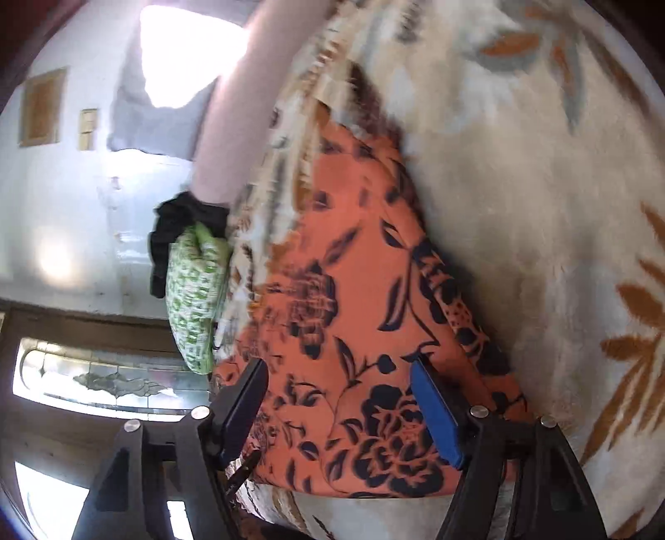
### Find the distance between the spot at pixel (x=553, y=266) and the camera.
~0.076 metres

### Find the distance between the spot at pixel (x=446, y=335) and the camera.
~0.102 metres

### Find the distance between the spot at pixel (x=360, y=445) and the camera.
~0.135 metres

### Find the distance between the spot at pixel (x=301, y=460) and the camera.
~0.184 metres

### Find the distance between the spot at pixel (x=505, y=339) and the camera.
~0.096 metres

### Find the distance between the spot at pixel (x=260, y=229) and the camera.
~0.460 metres

